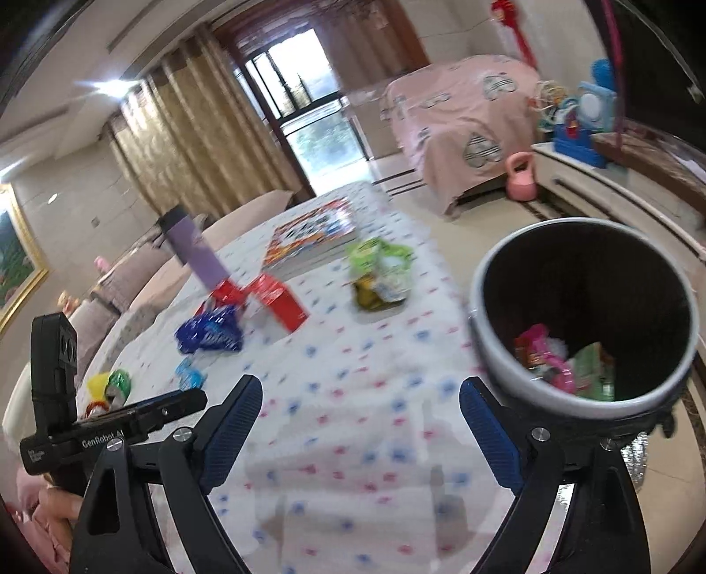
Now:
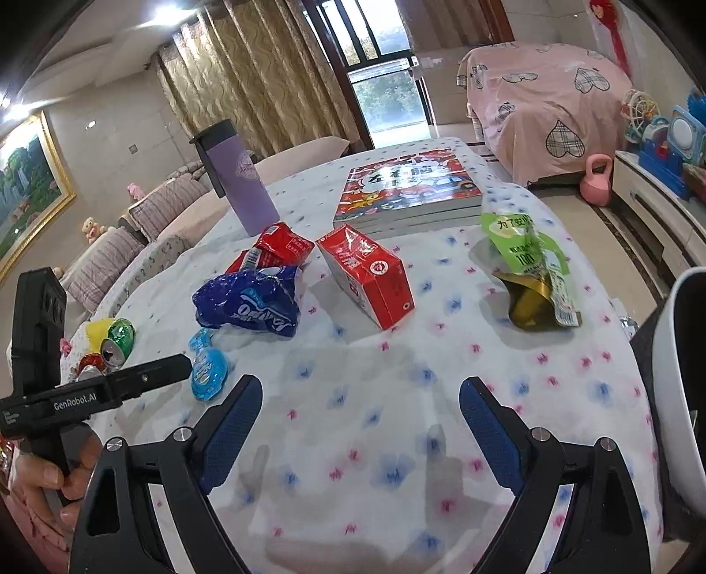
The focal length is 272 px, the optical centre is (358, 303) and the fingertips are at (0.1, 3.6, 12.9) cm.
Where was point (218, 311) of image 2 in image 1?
[191, 341]
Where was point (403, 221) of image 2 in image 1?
[306, 262]
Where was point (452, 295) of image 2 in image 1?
[331, 303]
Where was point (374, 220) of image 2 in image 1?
[287, 265]
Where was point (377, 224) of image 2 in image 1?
[290, 267]
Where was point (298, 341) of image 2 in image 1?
[244, 352]
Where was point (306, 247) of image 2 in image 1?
[244, 293]
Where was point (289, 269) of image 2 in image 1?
[231, 306]
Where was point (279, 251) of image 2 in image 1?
[226, 299]
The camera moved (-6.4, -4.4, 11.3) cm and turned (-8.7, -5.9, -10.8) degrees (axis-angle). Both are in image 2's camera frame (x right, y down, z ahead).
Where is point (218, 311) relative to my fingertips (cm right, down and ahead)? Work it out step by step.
In image 1: (191, 341)
Lens distortion: noticeable, but triangulation still works here
Without the rotation = (191, 341) rotated by (8.7, 5.9, 10.8) degrees = (227, 271)
Shift in y = 271 − 311 = -40 px
Pixels from centre = 271 − 303 = -32 px
Depth = (focal length × move down − pixels from centre × move ahead) ÷ shift = (272 × (-4.4) − (-32) × 11.3) ÷ (-40) = (-1196.8 − (-361.6)) ÷ (-40) = -835.2 ÷ (-40) = 20.9 cm
Right of the camera ≈ -11.9 cm
Down from the camera ≈ 0.7 cm
Offset = (right, down, depth) − fingertips = (-11.9, 0.7, 20.9) − (0.1, 3.6, 12.9) = (-12.0, -2.9, 8.0) cm
Between the fingers? no
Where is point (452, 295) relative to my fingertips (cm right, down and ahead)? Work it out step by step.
In image 1: (331, 303)
Lens distortion: small
Without the rotation = (331, 303) rotated by (8.7, 5.9, 10.8) degrees = (363, 259)
Shift in x = 363 − 452 = -89 px
Pixels from centre = 363 − 358 = 5 px
Depth = (focal length × move right − pixels from centre × move ahead) ÷ shift = (272 × (-6.4) − 5 × 11.3) ÷ (-89) = (-1740.8 − 56.5) ÷ (-89) = -1797.3 ÷ (-89) = 20.2 cm
Right of the camera ≈ 7.2 cm
Down from the camera ≈ -0.6 cm
Offset = (right, down, depth) − fingertips = (7.2, -0.6, 20.2) − (0.1, 3.6, 12.9) = (7.1, -4.2, 7.3) cm
Between the fingers? no
